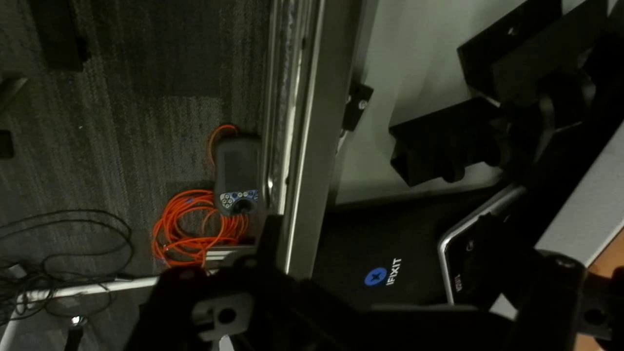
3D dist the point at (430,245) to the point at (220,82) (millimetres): 907
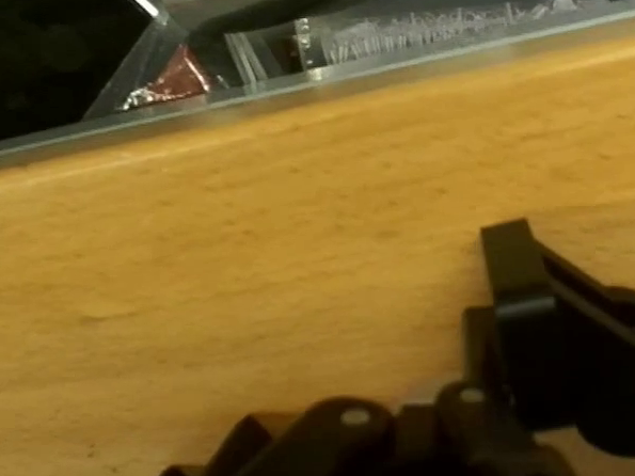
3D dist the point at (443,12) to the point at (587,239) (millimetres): 137
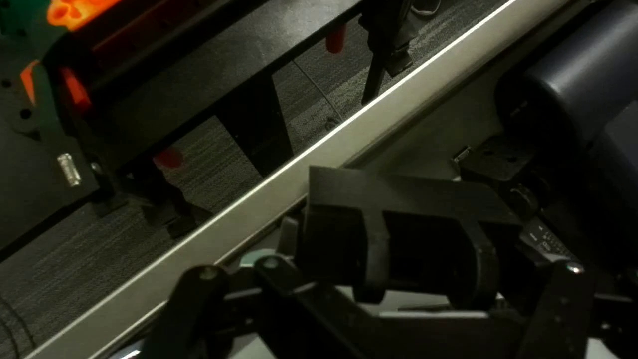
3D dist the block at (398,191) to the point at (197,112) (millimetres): 156
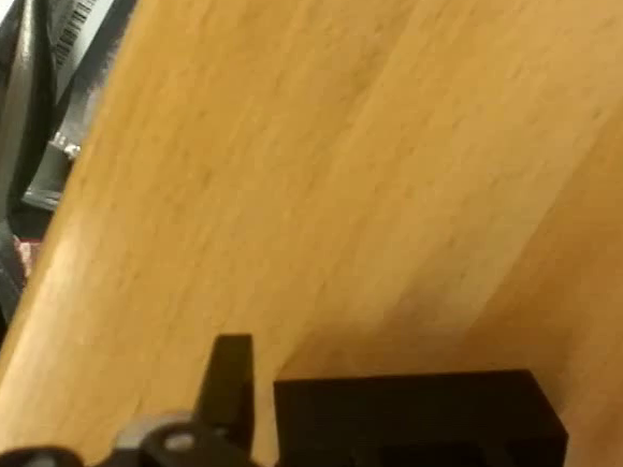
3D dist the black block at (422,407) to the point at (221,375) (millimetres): 90
